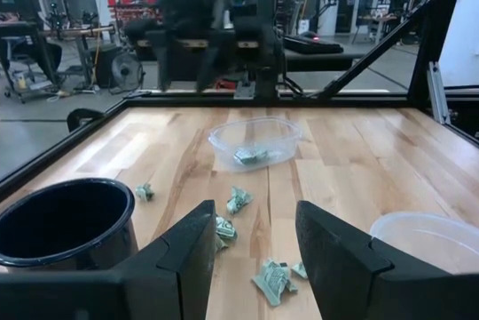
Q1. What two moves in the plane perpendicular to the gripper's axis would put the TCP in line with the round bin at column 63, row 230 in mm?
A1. left 169 mm; down 97 mm

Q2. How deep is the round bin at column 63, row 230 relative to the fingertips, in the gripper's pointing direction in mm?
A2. 135 mm

